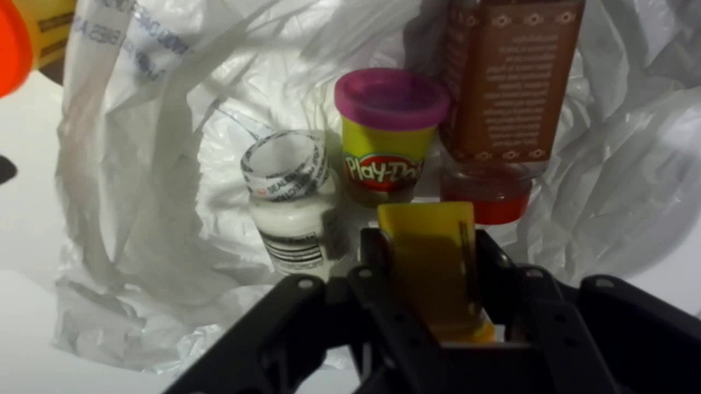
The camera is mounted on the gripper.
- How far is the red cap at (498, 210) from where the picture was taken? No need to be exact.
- 19 centimeters
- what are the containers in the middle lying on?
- a crumpled white plastic bag
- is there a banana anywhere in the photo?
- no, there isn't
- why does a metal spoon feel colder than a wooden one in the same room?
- metal conducts heat away from your hand faster than wood does.
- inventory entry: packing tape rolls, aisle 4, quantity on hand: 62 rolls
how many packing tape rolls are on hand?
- 62 rolls
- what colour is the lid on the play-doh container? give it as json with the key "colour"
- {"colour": "purple"}
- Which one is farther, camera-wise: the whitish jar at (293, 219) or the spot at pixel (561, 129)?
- the spot at pixel (561, 129)
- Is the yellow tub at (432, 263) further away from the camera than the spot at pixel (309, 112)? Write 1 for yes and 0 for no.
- 0
